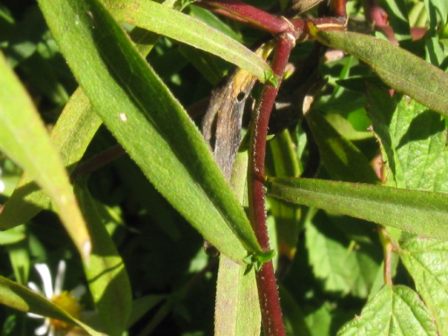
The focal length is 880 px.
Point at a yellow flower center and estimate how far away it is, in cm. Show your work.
Position in the image: (66, 307)
Edges: (61, 328), (68, 292)
Apparent size = √((68 - 61)² + (328 - 292)²) = 37 px
Physical size ≈ 1.1 cm
Depth = focal length · physical size / apparent size = 880 · 1.1 / 37 = 26.2 cm
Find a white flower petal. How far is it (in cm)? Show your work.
Position in the image: (45, 278)
Edges: (41, 264), (50, 297)
Apparent size = √((50 - 41)² + (297 - 264)²) = 34 px
Physical size ≈ 1.0 cm
Depth = focal length · physical size / apparent size = 880 · 1.0 / 34 = 25.9 cm
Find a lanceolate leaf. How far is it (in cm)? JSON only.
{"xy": [428, 86], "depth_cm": 17.7}
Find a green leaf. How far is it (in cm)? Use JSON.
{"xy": [106, 270], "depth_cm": 21.8}
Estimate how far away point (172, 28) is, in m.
0.169
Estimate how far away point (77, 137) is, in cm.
17.7
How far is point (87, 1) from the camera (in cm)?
15.7
